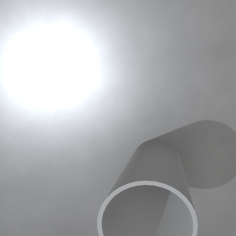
Relative to the camera, point (x=229, y=153) sits at a depth of 28.3 centimetres.
The camera sees the cup at (x=148, y=207) at a depth of 26.8 centimetres.
From where the picture was taken, point (x=175, y=219) is about 24.1 centimetres away.
From the viewpoint of this photo, point (x=145, y=178) is 19.9 centimetres away.
The camera sees point (x=148, y=100) at a depth of 28.3 centimetres.
The depth of point (x=185, y=137) is 28.7 centimetres.
Measured from the camera, point (x=217, y=42) is 25.6 centimetres away.
The cup at (x=148, y=207) and point (x=185, y=137) are 7.1 centimetres apart.
